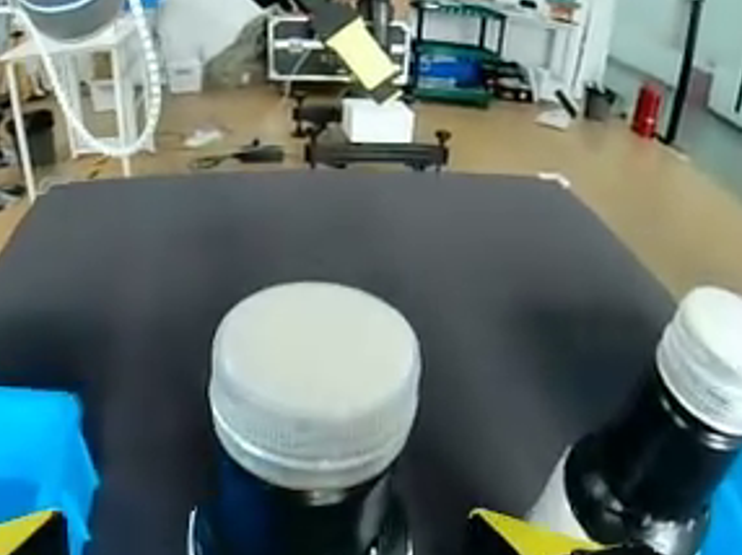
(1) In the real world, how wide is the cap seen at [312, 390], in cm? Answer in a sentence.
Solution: To fit around the cap seen at [312, 390], the fingers should spread 3.6 cm.
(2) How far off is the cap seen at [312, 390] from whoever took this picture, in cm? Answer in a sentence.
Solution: The cap seen at [312, 390] is at a depth of 9.2 cm.
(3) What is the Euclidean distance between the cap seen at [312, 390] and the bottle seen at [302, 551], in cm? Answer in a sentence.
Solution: The direct distance between the cap seen at [312, 390] and the bottle seen at [302, 551] works out to 4.1 cm.
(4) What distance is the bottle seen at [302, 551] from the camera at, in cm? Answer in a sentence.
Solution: The distance from the camera to the bottle seen at [302, 551] is 10.9 cm.
